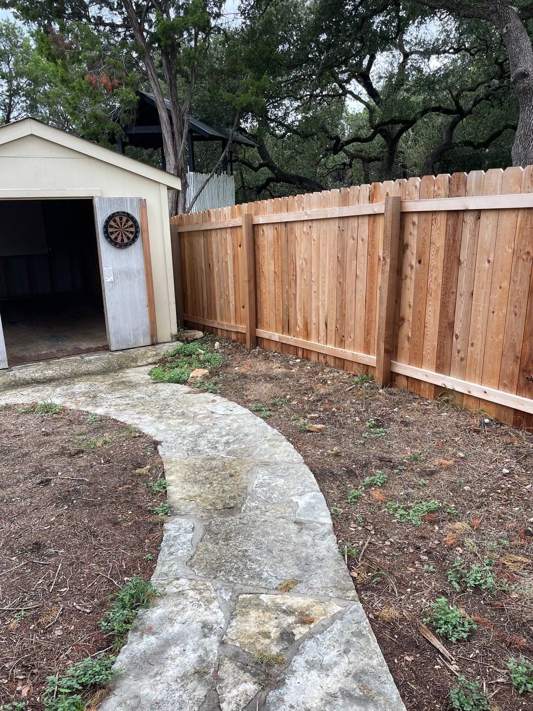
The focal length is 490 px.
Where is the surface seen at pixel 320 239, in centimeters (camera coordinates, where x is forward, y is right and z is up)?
(529, 58, 125)

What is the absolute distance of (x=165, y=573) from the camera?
2387mm

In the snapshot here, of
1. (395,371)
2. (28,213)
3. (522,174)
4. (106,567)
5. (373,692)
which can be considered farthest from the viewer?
(28,213)

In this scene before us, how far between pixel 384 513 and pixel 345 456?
76 centimetres

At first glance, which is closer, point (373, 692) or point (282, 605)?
point (373, 692)

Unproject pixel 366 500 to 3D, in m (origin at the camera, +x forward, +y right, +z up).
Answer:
(3.00, 0.61, -0.88)

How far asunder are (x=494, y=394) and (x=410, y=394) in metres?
0.89

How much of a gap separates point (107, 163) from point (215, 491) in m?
5.03

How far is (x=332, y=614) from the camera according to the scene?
6.87ft

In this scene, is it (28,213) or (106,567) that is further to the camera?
(28,213)

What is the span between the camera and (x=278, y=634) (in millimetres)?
1984

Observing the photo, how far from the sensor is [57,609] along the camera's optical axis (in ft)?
7.11

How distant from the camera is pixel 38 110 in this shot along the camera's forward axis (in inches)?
879

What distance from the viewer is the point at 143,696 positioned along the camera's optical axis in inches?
67.9

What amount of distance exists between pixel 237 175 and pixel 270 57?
9.01m

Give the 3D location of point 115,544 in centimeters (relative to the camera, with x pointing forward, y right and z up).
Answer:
(262, -80, -100)

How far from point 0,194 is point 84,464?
3979 millimetres

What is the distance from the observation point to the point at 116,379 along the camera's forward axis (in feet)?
19.4

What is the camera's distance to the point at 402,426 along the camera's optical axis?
156 inches

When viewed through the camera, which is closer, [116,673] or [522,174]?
[116,673]

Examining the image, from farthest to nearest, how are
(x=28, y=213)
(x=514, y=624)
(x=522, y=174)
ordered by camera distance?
(x=28, y=213), (x=522, y=174), (x=514, y=624)

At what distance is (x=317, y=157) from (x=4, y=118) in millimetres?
14835

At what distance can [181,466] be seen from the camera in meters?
3.54
